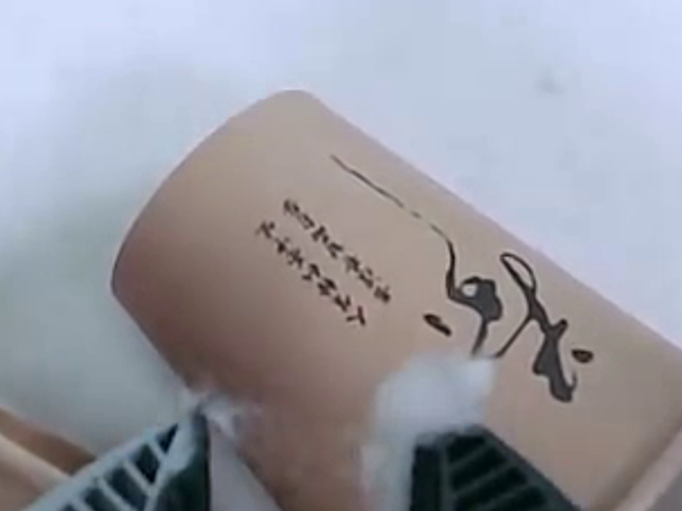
In the comparison between the point at (x=514, y=52) and the point at (x=354, y=248), the closer to the camera is the point at (x=354, y=248).
Between the point at (x=3, y=70) and the point at (x=273, y=293), the more distant from the lens is the point at (x=3, y=70).
Straight-line distance, the point at (x=514, y=52) to the point at (x=46, y=84): 108 mm.
The z-distance from the camera to the point at (x=46, y=84) is 216 mm.
Judging by eye, the point at (x=365, y=309) is 150 mm from the camera.
